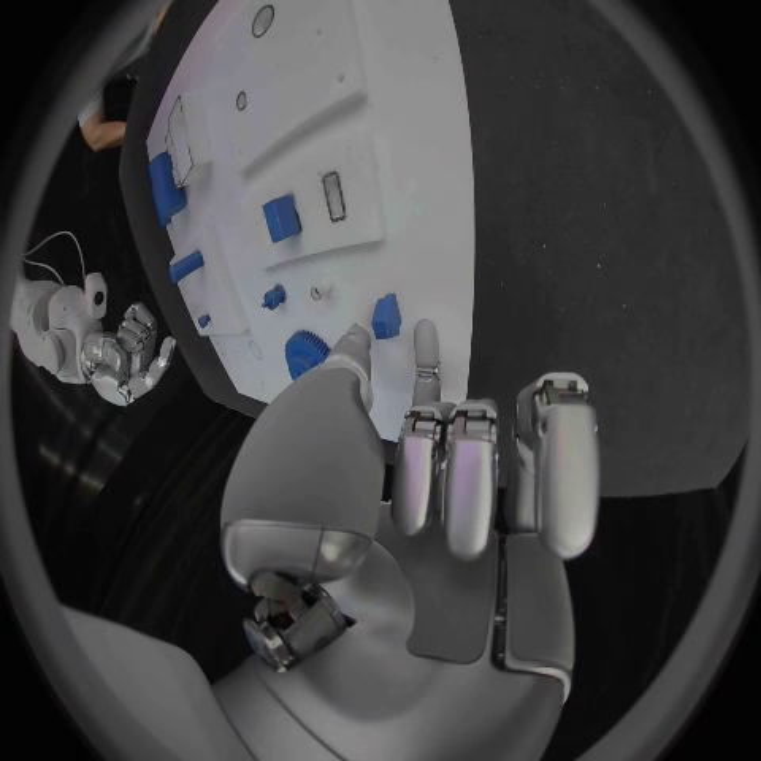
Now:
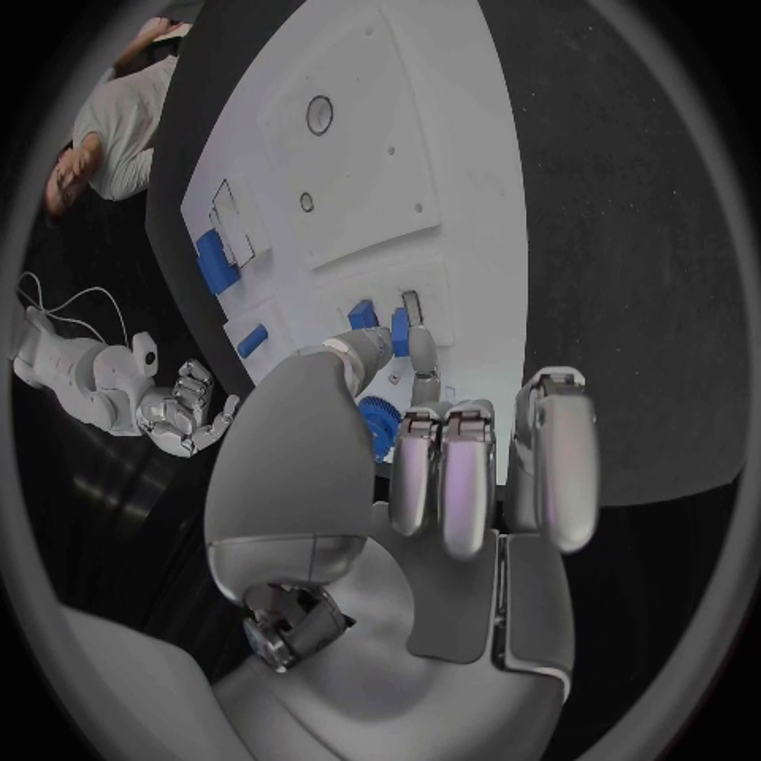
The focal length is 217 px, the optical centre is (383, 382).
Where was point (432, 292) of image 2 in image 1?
[354, 170]
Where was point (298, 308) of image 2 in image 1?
[232, 225]
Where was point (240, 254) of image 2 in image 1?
[182, 169]
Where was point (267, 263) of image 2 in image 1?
[208, 180]
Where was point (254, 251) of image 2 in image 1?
[193, 162]
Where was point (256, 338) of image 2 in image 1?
[189, 263]
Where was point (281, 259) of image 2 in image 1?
[219, 172]
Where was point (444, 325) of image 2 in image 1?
[369, 211]
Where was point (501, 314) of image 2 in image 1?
[441, 195]
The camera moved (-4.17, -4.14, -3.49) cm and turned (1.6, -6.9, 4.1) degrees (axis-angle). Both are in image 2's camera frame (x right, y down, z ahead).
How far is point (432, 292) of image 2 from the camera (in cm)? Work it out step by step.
Same point in image 1: (354, 170)
Lens distortion: too large to triangulate
Depth by eye ≈ 13.3 cm
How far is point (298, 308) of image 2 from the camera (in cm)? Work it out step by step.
Same point in image 1: (232, 225)
Lens distortion: too large to triangulate
Depth by eye ≈ 20.3 cm
